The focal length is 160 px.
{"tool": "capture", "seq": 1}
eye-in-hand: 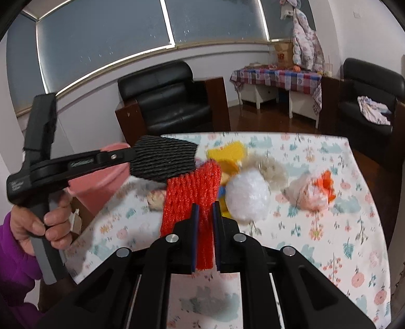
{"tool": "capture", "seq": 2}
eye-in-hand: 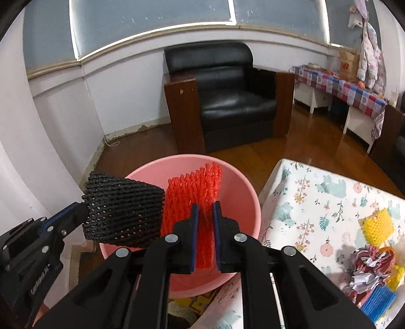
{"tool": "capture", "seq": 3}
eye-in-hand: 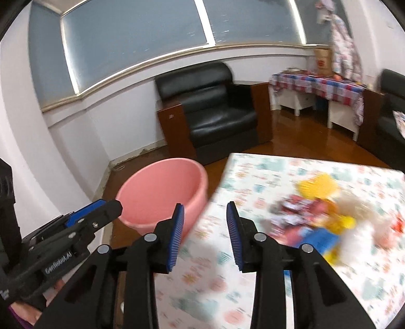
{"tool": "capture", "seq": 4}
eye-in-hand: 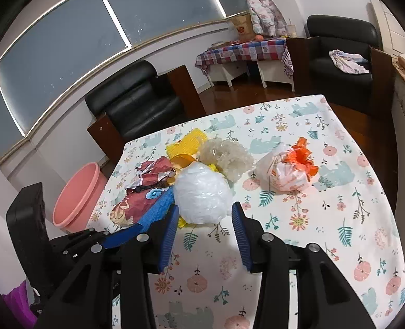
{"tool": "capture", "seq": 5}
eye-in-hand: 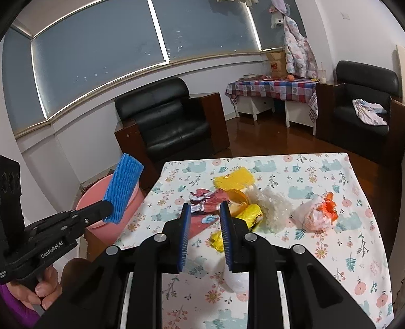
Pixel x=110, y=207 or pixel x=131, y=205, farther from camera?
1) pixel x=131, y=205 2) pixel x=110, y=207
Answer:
1)
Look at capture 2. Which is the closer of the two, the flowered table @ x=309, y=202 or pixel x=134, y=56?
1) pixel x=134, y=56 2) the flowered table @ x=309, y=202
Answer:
2)
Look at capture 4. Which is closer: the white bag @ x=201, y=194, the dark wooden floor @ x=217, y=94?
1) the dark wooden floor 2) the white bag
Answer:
2)
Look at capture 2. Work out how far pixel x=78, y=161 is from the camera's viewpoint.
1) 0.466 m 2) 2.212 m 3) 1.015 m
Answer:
3)
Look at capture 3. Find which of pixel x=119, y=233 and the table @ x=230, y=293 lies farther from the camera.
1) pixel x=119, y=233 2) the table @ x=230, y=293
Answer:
1)
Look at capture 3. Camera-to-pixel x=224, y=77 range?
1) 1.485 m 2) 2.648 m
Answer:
1)
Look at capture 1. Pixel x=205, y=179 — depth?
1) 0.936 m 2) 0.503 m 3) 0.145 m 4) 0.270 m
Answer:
3)
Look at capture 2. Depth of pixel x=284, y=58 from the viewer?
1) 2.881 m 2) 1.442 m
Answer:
2)
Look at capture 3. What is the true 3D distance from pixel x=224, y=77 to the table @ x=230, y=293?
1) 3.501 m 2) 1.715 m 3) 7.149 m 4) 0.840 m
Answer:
2)
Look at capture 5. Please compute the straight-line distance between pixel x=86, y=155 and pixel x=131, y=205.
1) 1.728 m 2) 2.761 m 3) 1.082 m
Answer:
1)
